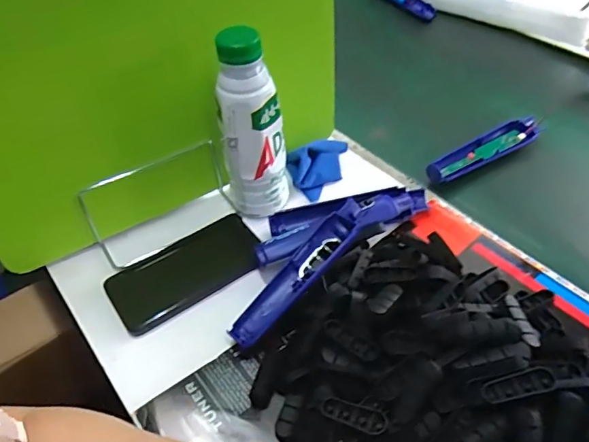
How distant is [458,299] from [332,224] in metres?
0.135

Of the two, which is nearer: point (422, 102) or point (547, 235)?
point (547, 235)

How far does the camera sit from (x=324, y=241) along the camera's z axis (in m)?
0.475

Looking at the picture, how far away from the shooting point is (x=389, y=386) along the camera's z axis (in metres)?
0.359

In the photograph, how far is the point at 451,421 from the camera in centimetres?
33.9

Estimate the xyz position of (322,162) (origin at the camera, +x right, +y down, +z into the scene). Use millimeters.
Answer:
(33, -71, 589)

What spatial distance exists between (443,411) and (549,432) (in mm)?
67

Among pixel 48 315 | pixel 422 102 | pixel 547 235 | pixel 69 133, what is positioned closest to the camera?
pixel 69 133

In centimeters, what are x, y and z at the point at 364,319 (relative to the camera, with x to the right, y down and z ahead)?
(5.9, 8.2, 40.6)

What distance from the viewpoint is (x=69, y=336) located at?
1026mm

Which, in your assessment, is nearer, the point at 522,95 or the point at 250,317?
the point at 250,317

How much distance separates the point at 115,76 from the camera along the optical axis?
1.495ft

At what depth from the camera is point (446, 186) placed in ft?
1.894

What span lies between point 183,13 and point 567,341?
404mm

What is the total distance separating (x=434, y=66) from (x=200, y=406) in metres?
0.648

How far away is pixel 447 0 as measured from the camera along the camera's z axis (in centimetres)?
87.8

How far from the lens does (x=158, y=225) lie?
542 millimetres

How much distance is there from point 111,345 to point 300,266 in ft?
0.613

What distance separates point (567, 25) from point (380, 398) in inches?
27.28

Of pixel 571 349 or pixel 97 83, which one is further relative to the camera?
pixel 97 83

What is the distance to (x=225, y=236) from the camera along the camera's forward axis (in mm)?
619

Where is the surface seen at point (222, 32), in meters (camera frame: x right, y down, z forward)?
(-0.065, -0.170, 0.438)

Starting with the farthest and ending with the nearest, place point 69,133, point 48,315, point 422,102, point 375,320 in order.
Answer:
point 48,315 → point 422,102 → point 69,133 → point 375,320
